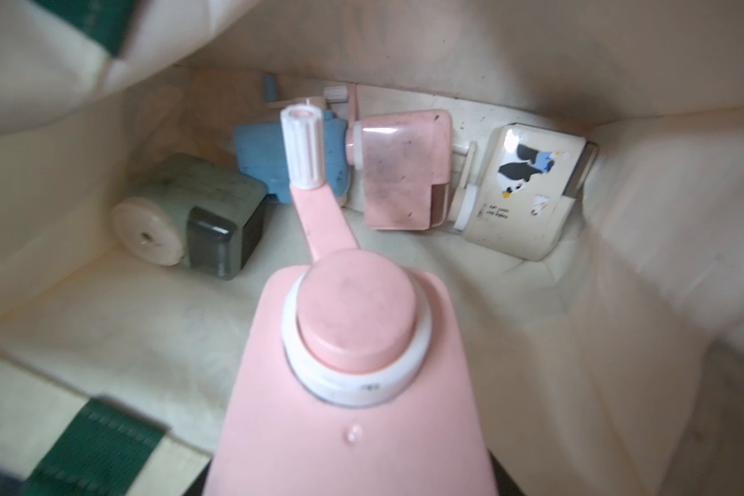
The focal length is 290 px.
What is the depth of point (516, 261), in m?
0.224
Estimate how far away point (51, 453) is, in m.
0.129
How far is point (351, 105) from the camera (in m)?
0.223
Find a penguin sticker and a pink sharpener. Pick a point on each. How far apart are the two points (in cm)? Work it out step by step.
Penguin sticker: pixel (514, 175), depth ≈ 19.3 cm
Pink sharpener: pixel (398, 146), depth ≈ 19.5 cm
Gap in the image plane ≈ 7.9 cm
Depth gap = 19.5 - 19.3 = 0.2 cm
Distance = sqrt(gap in the image plane^2 + depth gap^2) = sqrt(7.9^2 + 0.2^2) = 7.9 cm
